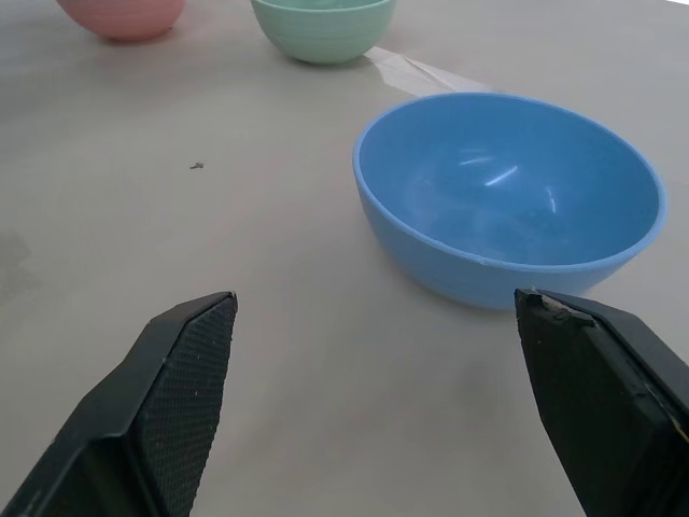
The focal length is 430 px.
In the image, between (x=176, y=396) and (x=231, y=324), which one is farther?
(x=231, y=324)

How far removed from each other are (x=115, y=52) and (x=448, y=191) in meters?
0.364

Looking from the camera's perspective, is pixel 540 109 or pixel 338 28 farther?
pixel 338 28

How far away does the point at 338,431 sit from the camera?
0.148 meters

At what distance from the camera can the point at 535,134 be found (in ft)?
0.778

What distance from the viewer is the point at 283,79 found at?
1.214ft

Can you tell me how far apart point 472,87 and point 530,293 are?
321mm

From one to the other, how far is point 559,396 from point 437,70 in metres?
0.368

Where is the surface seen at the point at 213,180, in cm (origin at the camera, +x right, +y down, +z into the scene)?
(-8.0, -5.0, 27.3)

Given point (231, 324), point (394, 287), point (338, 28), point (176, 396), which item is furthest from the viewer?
point (338, 28)

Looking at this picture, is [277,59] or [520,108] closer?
[520,108]

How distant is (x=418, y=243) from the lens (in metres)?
0.150

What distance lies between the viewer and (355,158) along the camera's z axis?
0.593ft

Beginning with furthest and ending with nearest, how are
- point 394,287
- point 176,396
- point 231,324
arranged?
point 394,287, point 231,324, point 176,396

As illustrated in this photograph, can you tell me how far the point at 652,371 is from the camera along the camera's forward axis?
0.062 meters

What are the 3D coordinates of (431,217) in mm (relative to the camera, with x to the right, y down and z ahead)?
(50, -22, 232)

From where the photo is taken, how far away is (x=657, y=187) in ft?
0.571

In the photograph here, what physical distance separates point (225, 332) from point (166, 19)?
430 millimetres

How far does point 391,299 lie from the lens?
8.06 inches

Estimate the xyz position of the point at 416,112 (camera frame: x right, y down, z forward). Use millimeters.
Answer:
(40, -76, 221)

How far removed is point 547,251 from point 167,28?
0.418m

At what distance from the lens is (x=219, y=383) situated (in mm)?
90

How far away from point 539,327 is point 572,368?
0.046 ft
